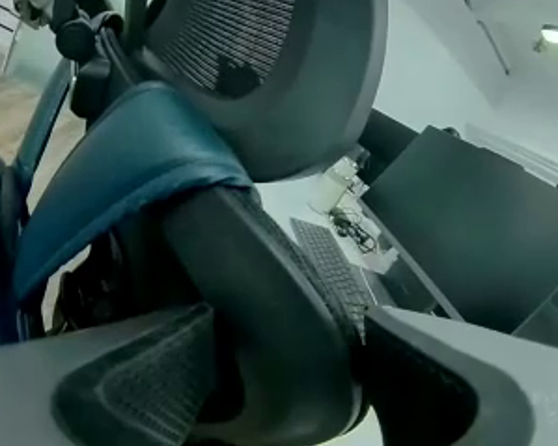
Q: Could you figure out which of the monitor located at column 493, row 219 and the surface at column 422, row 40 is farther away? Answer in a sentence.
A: I think the surface at column 422, row 40.
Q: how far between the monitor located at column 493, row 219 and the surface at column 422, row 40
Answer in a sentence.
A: That's roughly 2908 millimetres.
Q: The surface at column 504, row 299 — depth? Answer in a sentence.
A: The camera is 399 millimetres from the surface at column 504, row 299.
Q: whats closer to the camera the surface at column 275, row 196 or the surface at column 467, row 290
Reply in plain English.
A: The surface at column 467, row 290, by the look of it.
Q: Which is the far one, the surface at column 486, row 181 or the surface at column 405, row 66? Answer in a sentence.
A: The farther one is the surface at column 405, row 66.
